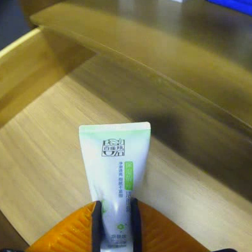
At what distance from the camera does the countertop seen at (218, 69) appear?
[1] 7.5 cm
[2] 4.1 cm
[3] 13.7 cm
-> [3] 13.7 cm
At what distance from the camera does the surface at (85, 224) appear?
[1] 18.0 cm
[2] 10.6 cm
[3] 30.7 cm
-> [2] 10.6 cm
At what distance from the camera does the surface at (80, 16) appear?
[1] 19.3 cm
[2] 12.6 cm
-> [1] 19.3 cm
